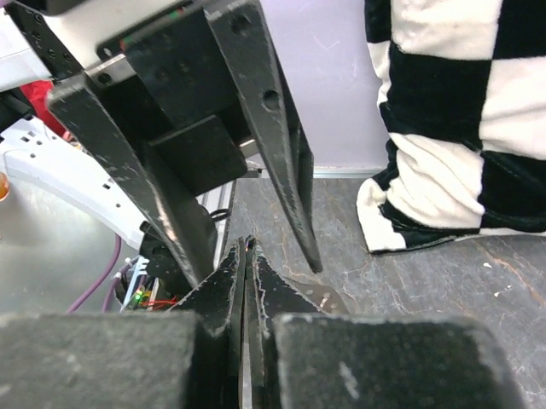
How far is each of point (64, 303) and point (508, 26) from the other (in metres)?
0.62

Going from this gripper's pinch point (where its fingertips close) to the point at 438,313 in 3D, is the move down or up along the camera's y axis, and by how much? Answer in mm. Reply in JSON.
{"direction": "down", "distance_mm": 124}

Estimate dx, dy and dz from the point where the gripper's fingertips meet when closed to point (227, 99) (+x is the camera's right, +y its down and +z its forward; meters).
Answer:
(-0.012, -0.070, 0.033)

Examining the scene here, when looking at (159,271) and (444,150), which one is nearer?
(159,271)

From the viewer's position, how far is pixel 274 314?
0.246 feet

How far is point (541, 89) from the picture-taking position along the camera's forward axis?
398mm

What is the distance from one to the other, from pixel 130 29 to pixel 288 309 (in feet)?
0.46

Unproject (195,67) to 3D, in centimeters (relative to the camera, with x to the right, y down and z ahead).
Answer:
(-3.5, -6.2, 16.5)

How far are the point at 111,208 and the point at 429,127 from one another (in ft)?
1.35

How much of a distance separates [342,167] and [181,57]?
56.4cm

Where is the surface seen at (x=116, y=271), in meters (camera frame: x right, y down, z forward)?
(-0.237, 0.101, 0.542)

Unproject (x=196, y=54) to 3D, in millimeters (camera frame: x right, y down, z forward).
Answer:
(-34, -66, 162)

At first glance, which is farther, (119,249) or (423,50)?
(119,249)

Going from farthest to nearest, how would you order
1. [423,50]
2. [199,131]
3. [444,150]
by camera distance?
[444,150] → [423,50] → [199,131]

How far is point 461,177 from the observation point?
1.642 feet

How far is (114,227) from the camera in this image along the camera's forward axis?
0.42 m

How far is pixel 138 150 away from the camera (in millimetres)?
168

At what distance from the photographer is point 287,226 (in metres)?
0.60

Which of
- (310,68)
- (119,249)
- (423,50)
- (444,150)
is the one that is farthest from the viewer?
(310,68)

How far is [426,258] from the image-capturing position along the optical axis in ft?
1.81

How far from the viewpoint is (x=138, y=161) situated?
165 millimetres

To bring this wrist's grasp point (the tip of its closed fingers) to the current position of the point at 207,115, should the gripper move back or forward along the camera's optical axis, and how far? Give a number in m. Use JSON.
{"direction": "forward", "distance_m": 0.036}

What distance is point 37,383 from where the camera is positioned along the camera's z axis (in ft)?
0.09

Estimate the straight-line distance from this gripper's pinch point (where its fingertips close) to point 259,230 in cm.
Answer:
44.8

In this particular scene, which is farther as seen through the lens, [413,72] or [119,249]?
[119,249]

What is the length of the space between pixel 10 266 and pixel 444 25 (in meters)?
0.67

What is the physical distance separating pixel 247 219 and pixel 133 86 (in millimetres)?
450
